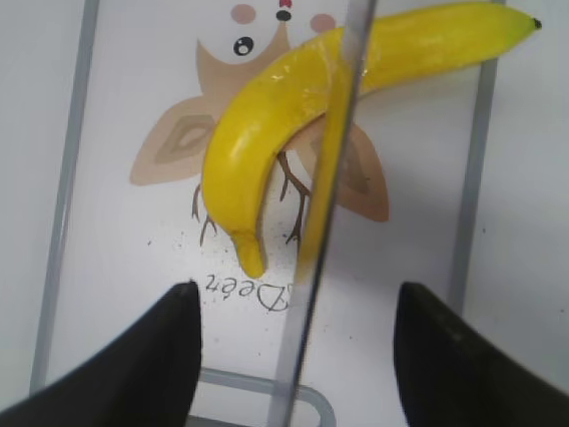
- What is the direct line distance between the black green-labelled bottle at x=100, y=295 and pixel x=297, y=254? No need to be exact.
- No black green-labelled bottle visible.
